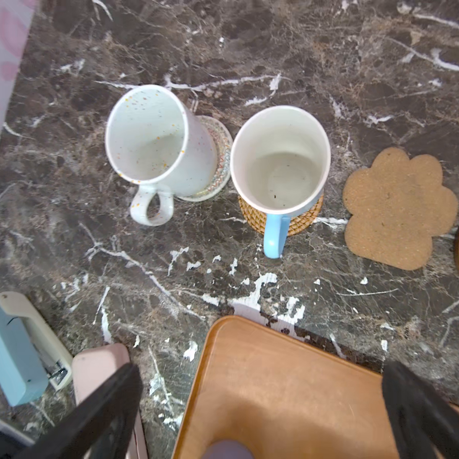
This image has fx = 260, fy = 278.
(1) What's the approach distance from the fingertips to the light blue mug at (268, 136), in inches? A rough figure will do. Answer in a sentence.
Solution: The light blue mug at (268, 136) lies ahead of the gripper tips, along the gripper axis, by 8 inches.
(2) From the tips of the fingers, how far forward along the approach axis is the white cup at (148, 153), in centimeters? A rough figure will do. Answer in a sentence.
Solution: For the fingertips to be even with the white cup at (148, 153), the arm must advance 26 centimeters.
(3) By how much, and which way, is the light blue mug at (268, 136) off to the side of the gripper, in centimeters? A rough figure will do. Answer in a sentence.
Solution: The left-right offset of the light blue mug at (268, 136) with respect to the end effector is 1 centimeter to the right.
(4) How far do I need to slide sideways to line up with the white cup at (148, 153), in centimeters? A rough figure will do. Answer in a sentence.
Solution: The sideways correction needed to align the end effector with the white cup at (148, 153) is 13 centimeters to the left.
